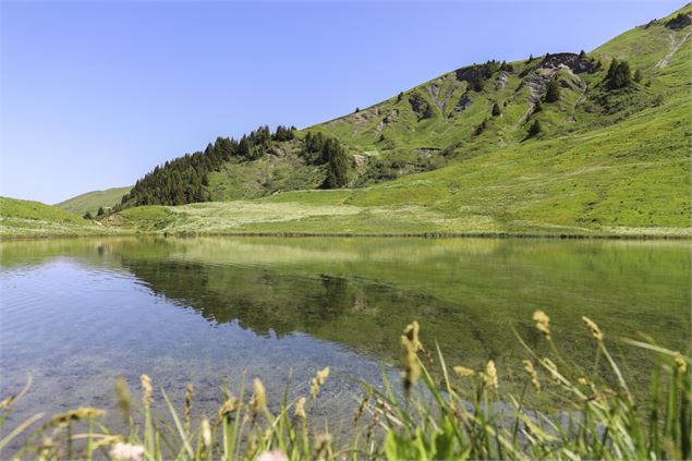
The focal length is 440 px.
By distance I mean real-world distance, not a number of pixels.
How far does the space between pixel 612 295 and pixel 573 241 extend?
158 feet

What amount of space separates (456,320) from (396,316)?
2.70 meters

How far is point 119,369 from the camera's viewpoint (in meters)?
13.5

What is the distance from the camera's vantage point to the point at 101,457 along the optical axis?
8477 millimetres

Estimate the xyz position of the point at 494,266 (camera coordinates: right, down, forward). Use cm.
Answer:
(1303, 316, 3884)

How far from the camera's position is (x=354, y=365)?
1374 centimetres

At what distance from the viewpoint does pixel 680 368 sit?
12.0 feet

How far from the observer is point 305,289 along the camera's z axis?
92.6ft

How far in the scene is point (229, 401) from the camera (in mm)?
3422

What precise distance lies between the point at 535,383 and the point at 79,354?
1551 centimetres

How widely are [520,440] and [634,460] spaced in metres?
5.62

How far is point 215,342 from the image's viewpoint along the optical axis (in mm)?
16375

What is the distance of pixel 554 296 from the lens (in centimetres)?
2438

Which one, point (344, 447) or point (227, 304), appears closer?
point (344, 447)

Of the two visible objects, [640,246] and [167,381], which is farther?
[640,246]

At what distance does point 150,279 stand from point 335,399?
26.0 metres

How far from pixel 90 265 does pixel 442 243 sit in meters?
46.7

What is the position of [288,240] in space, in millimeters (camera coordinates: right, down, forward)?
(-10377, 1762, 79375)

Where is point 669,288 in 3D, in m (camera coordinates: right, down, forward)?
(19.25, 3.44, 26.28)

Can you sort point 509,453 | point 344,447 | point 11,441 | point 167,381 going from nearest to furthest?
point 509,453 < point 344,447 < point 11,441 < point 167,381

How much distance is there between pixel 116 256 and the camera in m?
50.7

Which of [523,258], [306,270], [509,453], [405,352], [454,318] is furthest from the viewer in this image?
[523,258]

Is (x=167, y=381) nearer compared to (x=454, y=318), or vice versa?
(x=167, y=381)
